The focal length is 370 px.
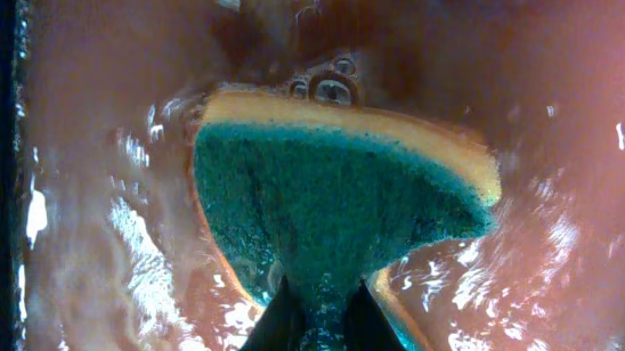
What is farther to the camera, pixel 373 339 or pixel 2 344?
pixel 2 344

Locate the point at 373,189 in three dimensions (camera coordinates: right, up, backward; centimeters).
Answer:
(1.2, -0.3, -7.5)

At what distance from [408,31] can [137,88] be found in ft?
0.187

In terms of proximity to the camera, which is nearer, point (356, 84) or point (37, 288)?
point (356, 84)

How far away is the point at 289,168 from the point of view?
0.248 ft

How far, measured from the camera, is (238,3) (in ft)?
0.236

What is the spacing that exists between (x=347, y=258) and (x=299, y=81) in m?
0.038

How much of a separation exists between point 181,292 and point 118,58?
0.187 feet

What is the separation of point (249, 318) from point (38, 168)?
6.2 cm

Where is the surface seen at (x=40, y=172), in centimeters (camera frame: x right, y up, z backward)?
(-6.3, 0.1, -8.7)

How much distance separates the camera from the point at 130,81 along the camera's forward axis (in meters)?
0.078

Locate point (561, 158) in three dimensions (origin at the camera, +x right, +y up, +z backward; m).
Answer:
(0.058, 0.004, -0.083)

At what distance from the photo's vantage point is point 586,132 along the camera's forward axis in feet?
0.268

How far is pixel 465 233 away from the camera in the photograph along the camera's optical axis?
0.085m

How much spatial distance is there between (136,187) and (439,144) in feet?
0.224

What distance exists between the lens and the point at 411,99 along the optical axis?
76mm

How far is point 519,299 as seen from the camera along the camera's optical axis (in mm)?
94

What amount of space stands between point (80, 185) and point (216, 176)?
33 millimetres

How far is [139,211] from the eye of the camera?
0.287 feet

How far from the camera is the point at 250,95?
0.077m
